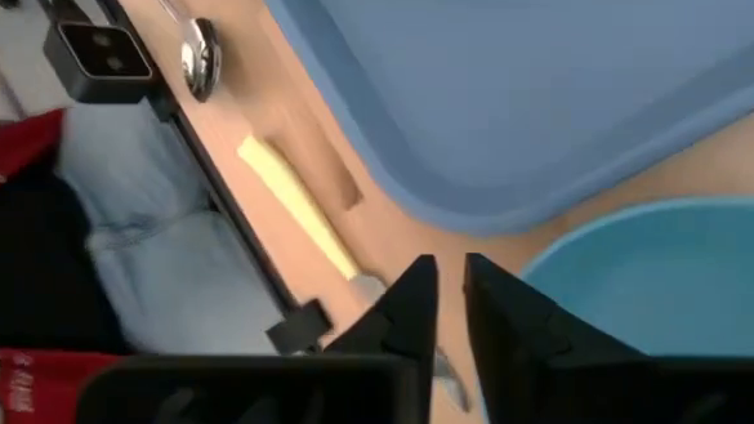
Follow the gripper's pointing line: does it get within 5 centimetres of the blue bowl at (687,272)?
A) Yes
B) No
B
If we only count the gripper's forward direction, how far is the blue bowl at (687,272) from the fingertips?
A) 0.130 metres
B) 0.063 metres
B
